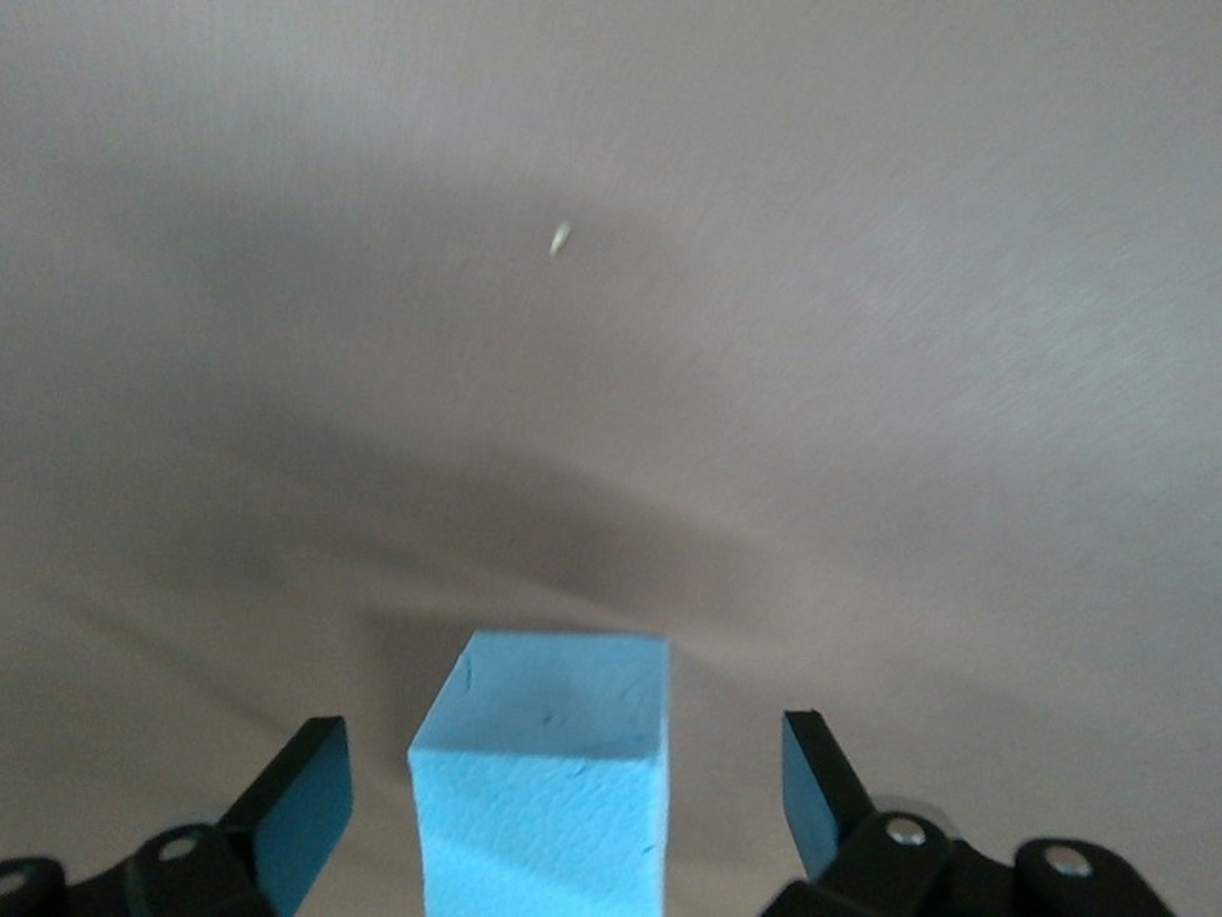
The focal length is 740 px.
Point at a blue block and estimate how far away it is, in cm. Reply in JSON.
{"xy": [545, 776], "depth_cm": 16.5}
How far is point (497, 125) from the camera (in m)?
0.19
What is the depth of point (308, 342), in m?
0.21
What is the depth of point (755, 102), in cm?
18.2
